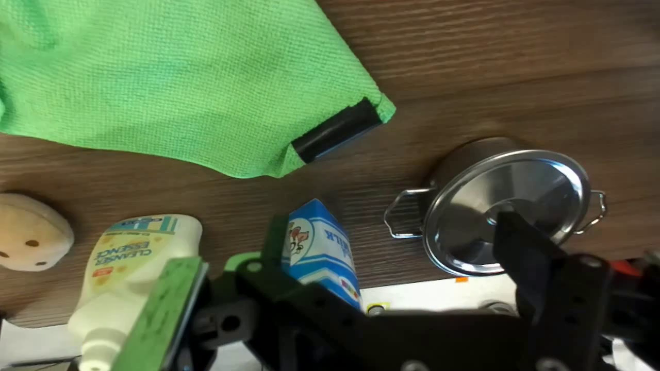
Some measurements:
- Quick one: depth of the pot at x=466, y=159? In mm, please. Digits only.
= 231
- Guess how far pixel x=480, y=49 is from the lens. In mm, please. Digits only.
= 213
- Estimate the distance from the camera to pixel x=352, y=19. In mm, please. Digits only.
= 199
- How far does the camera sit from pixel x=574, y=127? In mm, please. Digits only.
= 247
- Which of the two, pixel x=453, y=155 or pixel x=113, y=87, is further from the camera?
= pixel x=453, y=155
- Let me check the distance from pixel x=352, y=19 to the pot at x=466, y=159. In mm, please. Digits only.
= 106
- distance camera pixel x=549, y=194
In mm, please. Digits only.
= 236
